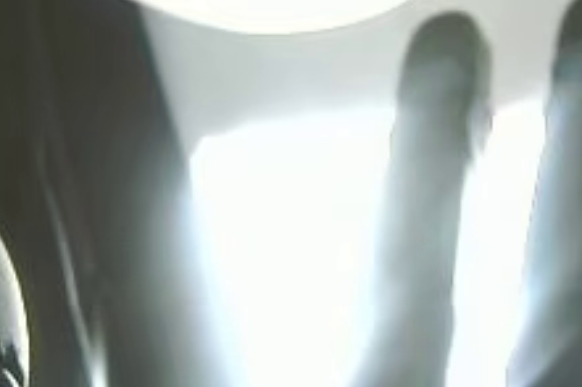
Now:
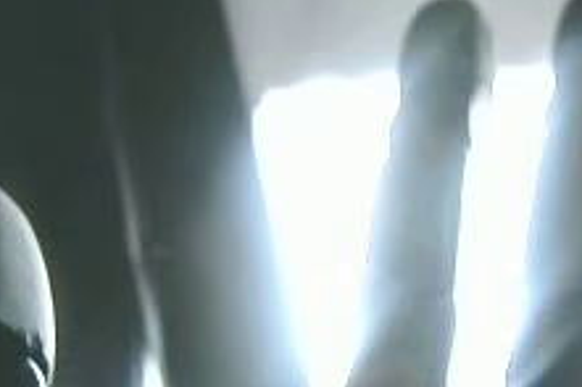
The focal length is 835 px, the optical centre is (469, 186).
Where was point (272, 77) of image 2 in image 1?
[207, 123]
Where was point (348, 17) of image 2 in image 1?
[277, 65]
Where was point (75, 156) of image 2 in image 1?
[13, 203]
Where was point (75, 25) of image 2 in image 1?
[7, 71]
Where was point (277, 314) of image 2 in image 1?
[224, 353]
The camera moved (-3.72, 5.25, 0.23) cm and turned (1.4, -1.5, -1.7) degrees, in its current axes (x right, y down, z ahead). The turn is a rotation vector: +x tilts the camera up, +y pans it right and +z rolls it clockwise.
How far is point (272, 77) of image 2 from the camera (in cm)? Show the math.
In image 1: (207, 123)
Lens distortion: small
With the camera's turn undone = (207, 123) rotated by (-1.4, 1.5, 1.7) degrees = (233, 137)
Shift in y = 137 - 77 = 60 px
Pixels from centre = 137 - 186 = -49 px
Depth = (focal length * move down - pixels from centre * move ahead) / shift = (835 * 5.25 - (-49) * 0.23) / 60 = (4383.75 - (-11.27)) / 60 = 4395.02 / 60 = 73.3 cm
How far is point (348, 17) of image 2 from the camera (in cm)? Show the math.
In image 1: (277, 65)
Lens distortion: small
With the camera's turn undone = (277, 65) rotated by (-1.4, 1.5, 1.7) degrees = (304, 81)
Shift in y = 81 - 17 = 64 px
Pixels from centre = 81 - 186 = -105 px
Depth = (focal length * move down - pixels from centre * move ahead) / shift = (835 * 5.25 - (-105) * 0.23) / 64 = (4383.75 - (-24.15)) / 64 = 4407.9 / 64 = 68.9 cm
